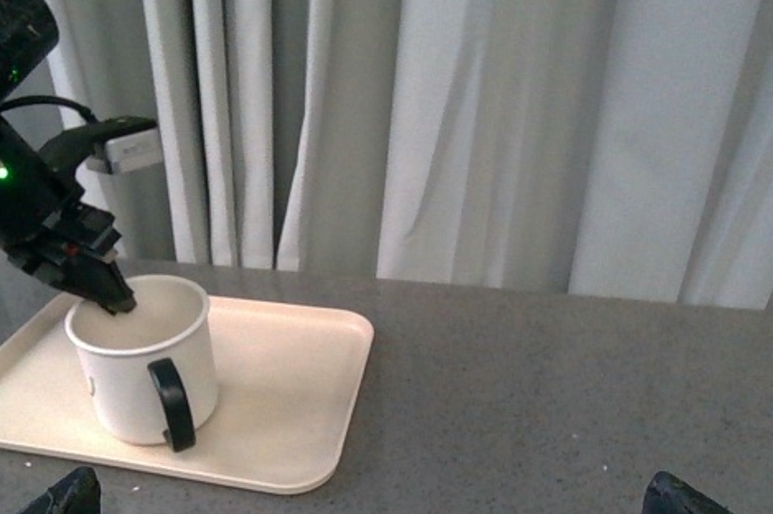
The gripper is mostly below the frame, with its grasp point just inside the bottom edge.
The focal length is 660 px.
(1) Distance from the end of the fingers to the mug at pixel (147, 363), please. (Unit: cm) A rough figure will do.
Solution: Looks like 33cm.
(2) How far is the handle at pixel (180, 434) from where the fingertips are, in cm? A rough figure will do.
Solution: Close to 34cm.
